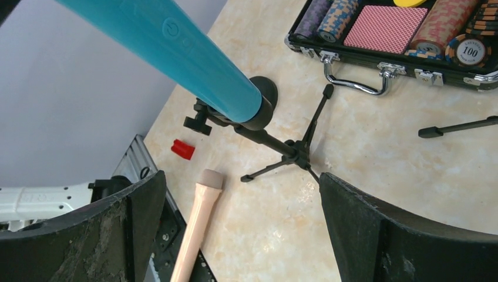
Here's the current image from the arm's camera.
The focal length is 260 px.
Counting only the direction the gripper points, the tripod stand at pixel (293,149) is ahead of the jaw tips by 13 centimetres.
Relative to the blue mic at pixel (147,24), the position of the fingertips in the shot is lower.
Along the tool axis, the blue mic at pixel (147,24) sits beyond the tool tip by 3 centimetres.
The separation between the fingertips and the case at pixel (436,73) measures 26 centimetres.
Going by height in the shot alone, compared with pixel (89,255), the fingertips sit higher.
